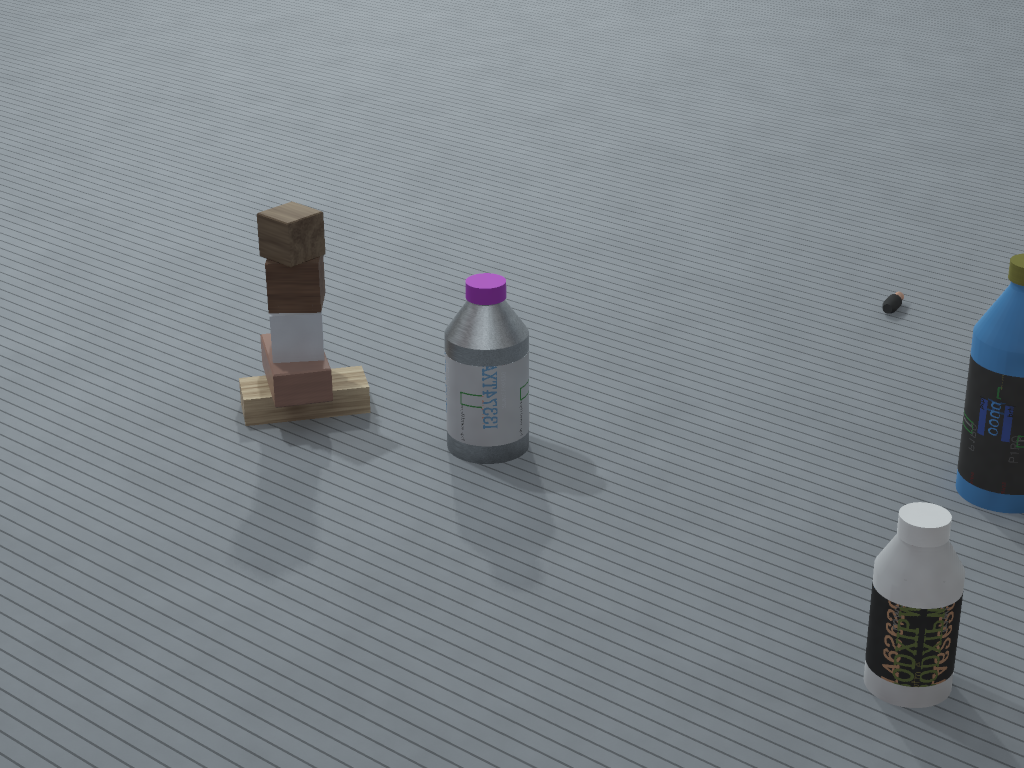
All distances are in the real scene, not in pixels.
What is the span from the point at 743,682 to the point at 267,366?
1.637 ft

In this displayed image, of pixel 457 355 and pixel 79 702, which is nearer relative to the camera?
pixel 79 702

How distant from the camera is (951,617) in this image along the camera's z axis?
1.03 metres

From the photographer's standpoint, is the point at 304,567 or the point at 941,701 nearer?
the point at 941,701

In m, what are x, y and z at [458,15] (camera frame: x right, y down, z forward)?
(-0.078, -0.535, 2.577)

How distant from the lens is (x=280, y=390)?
4.474 ft

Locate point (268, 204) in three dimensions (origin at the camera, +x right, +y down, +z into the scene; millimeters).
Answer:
(-254, -187, 1855)

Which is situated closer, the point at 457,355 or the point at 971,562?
the point at 971,562

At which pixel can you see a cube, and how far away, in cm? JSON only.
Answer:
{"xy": [291, 234], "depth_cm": 133.1}

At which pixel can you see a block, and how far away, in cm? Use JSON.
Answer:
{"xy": [342, 404], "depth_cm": 140.4}

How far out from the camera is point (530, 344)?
1529mm

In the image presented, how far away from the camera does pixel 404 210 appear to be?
1.83 metres

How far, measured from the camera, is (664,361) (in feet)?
4.91

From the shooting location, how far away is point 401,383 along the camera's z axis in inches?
57.53

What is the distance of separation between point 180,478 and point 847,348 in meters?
0.58

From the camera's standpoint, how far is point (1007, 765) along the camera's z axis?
1003 mm

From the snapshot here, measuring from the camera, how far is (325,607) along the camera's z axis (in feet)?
3.79

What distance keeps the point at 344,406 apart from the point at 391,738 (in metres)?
0.42

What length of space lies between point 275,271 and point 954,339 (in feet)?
1.94
